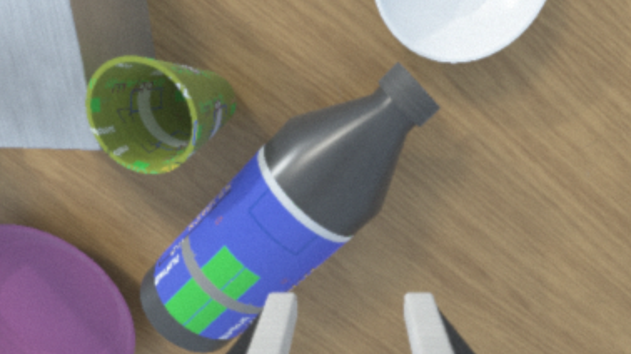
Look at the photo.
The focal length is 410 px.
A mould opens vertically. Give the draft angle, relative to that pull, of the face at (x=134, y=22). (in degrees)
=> 0°
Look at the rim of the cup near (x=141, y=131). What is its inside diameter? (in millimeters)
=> 46 mm
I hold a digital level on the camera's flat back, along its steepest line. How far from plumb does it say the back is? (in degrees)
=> 70°
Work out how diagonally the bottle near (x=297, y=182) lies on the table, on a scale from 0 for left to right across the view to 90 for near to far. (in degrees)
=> 47°
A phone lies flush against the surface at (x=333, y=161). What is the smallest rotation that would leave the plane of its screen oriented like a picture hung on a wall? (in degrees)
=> 59°
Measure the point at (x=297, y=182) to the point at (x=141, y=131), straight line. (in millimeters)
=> 88 mm
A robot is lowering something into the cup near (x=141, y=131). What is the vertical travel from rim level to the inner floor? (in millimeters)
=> 65 mm
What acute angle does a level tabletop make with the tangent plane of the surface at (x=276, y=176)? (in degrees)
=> 34°
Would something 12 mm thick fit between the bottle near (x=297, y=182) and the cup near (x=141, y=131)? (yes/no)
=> yes
